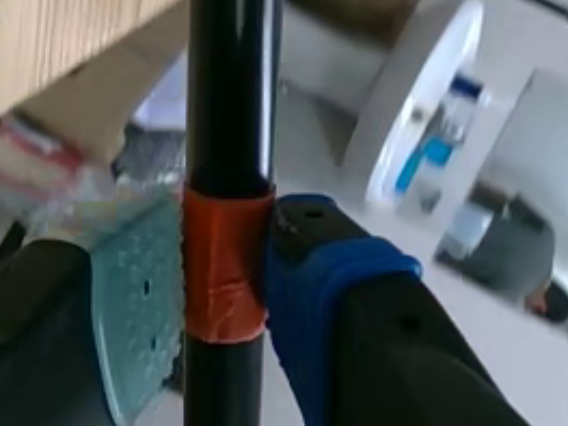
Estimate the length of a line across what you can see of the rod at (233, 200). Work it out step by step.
True size ~ 1.2 cm
Edges: (186, 198), (270, 202)
Size in pixels = sqrt((270 - 186)**2 + (202 - 198)**2) = 84 px
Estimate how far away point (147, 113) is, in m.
1.872
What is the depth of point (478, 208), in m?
2.203
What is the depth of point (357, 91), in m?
2.086
